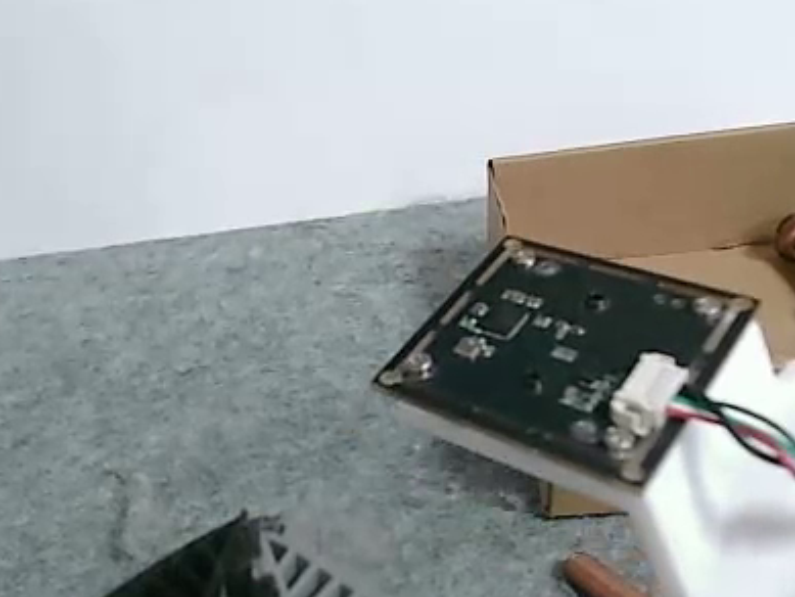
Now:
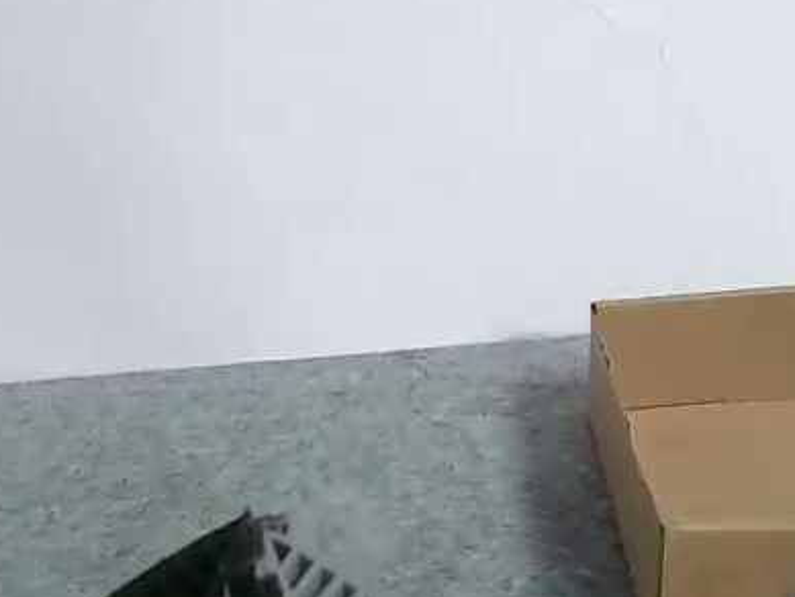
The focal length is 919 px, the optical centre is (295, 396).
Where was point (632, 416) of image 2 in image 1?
hidden
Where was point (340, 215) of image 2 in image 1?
[228, 78]
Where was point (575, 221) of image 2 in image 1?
[472, 76]
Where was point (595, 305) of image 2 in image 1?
[492, 162]
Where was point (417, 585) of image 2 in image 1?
[319, 457]
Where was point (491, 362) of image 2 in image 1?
[393, 229]
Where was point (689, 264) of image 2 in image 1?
[588, 118]
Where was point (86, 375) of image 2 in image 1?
out of view
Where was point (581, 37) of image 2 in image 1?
out of view
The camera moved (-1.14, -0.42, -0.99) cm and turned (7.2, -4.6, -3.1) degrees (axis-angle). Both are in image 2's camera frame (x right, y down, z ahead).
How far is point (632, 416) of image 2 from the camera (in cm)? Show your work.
In image 1: hidden, so can't triangulate
Depth ≈ 39.2 cm
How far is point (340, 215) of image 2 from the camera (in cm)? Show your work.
In image 1: (228, 78)
Lens distortion: small
Corrected for the turn = (228, 78) rotated by (-7.2, 4.6, 3.1) degrees = (317, 202)
Parallax in x = 317 − 340 = -23 px
Pixels from centre = 317 − 295 = 22 px
Depth = (focal length × move right − pixels from centre × move ahead) ÷ parallax = (919 × (-1.14) − 22 × (-0.99)) ÷ (-23) = (-1047.66 − (-21.78)) ÷ (-23) = -1025.88 ÷ (-23) = 44.6 cm
